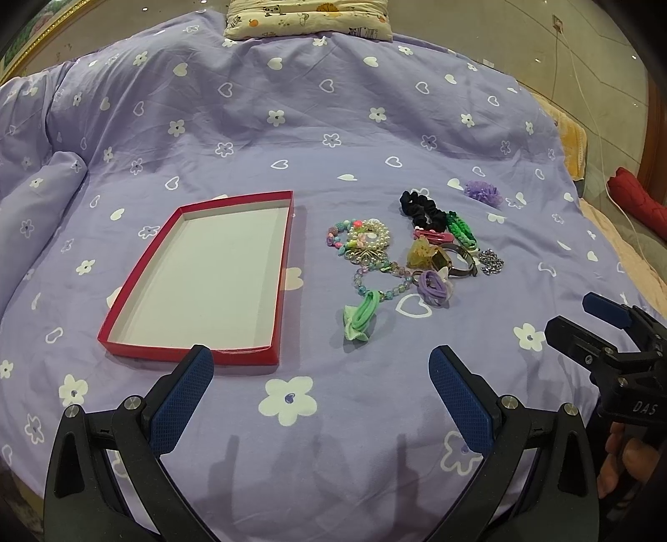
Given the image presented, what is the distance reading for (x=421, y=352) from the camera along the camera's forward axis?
8.06 inches

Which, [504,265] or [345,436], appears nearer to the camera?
[345,436]

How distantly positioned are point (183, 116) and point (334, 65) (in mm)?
384

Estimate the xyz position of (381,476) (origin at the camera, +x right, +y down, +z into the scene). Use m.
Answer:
(0.039, 0.131, 0.127)

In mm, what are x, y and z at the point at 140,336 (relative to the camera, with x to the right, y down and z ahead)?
(-207, 71, 236)

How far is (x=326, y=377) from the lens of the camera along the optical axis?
18.7 cm

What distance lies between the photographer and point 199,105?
451 mm

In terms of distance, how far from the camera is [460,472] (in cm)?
12.0

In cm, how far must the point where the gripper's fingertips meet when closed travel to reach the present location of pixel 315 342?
9.9

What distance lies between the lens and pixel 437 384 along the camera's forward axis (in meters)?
0.098

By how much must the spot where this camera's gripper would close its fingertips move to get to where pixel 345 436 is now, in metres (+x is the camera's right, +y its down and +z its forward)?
(0.016, 0.075, 0.020)

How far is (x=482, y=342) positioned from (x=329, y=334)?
148 mm

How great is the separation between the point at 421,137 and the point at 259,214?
0.443m

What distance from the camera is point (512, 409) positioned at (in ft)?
0.190

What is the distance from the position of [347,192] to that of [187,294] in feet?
0.981

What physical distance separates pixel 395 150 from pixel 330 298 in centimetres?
44.4

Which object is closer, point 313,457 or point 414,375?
point 313,457

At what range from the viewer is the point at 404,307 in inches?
9.91

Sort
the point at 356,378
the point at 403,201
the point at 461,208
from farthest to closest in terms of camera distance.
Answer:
the point at 461,208, the point at 403,201, the point at 356,378

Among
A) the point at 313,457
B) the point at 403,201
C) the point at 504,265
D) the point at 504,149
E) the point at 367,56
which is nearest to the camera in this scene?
the point at 313,457

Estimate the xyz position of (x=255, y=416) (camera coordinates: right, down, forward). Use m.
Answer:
(-0.048, 0.101, 0.160)

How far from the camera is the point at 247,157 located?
0.504 metres

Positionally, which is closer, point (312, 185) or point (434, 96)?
point (312, 185)

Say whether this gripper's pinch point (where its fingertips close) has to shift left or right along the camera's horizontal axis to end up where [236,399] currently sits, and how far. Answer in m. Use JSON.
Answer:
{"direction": "left", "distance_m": 0.064}

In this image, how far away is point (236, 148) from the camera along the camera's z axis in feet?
1.670

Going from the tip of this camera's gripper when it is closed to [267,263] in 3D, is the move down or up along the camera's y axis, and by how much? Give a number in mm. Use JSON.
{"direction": "up", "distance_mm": 49}

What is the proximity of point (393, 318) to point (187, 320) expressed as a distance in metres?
0.217
